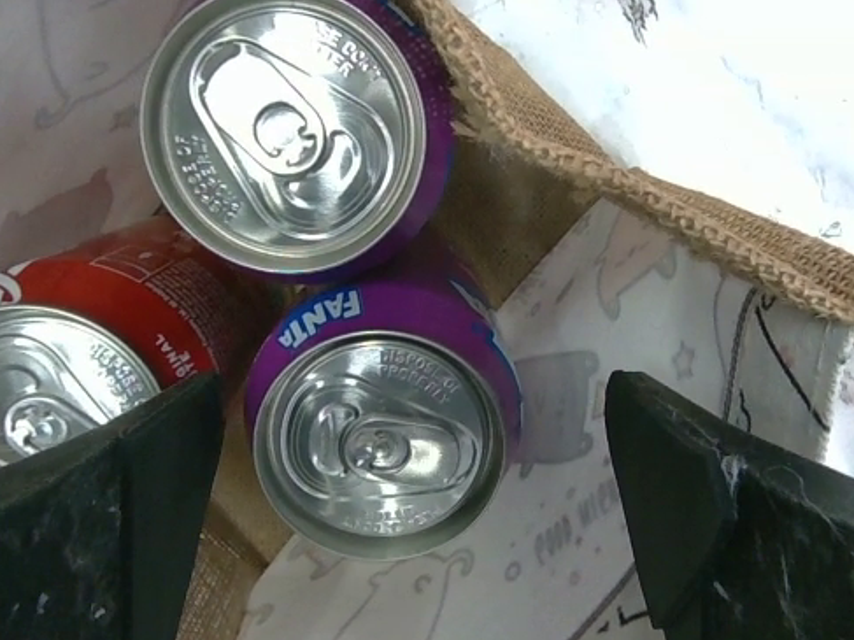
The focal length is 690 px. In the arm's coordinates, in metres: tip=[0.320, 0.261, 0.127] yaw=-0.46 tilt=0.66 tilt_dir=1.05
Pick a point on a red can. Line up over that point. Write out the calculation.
Red can: pixel (41, 383)
Spot straight below the gripper: (415, 382)
Offset right in the image ~ -0.076 m
Offset up in the image ~ 0.004 m
Image right, in the arm's axes = (cos(yaw), sin(yaw)) = (cos(-0.46), sin(-0.46)) = (0.896, -0.444)
Image up, in the arm's axes = (-sin(yaw), cos(yaw)) = (0.444, 0.896)
Move = offset right * image right + offset up * image up = -0.076 * (0.896, -0.444) + 0.004 * (0.444, 0.896) = (-0.066, 0.037) m
Goal = tip + move = (0.320, 0.261) + (-0.066, 0.037) = (0.254, 0.298) m
Length of the move = sqrt((-0.066)**2 + 0.037**2) = 0.076 m
Already lined up (within 0.02 m)? 0.076 >= 0.02, so no
